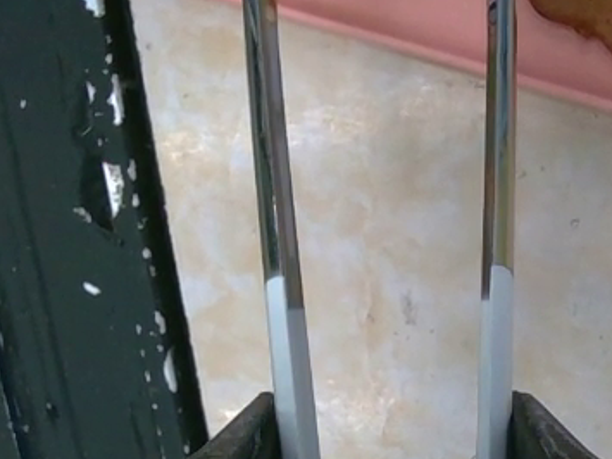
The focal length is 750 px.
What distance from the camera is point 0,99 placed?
0.882 ft

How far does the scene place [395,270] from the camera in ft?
0.803

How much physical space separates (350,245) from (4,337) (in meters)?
0.129

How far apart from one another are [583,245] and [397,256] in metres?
0.060

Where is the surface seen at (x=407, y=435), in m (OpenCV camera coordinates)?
(0.035, 0.071, 0.250)

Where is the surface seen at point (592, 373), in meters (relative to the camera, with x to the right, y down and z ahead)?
(0.094, 0.047, 0.232)

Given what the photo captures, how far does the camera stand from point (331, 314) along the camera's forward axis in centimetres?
25.2

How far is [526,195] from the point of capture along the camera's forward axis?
23.2 cm

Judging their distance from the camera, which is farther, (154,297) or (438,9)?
(154,297)

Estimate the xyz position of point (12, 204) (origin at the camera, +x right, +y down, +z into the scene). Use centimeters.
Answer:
(-9.8, -0.7, 27.2)

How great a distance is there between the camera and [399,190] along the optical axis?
0.242m

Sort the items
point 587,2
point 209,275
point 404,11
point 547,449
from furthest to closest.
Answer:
point 209,275 > point 404,11 > point 587,2 > point 547,449

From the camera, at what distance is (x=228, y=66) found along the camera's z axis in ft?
0.824

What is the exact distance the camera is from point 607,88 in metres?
0.217

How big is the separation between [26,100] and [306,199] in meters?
0.098

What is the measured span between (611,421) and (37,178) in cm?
20.9

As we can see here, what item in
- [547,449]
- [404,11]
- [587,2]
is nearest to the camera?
[547,449]

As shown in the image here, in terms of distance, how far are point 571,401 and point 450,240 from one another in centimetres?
6.7

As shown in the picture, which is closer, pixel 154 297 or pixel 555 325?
pixel 555 325

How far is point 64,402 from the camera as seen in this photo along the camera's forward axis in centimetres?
27.7

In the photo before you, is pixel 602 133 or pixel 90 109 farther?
pixel 90 109

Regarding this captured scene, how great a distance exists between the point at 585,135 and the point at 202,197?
0.126 metres

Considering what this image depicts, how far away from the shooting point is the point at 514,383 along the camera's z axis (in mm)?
238
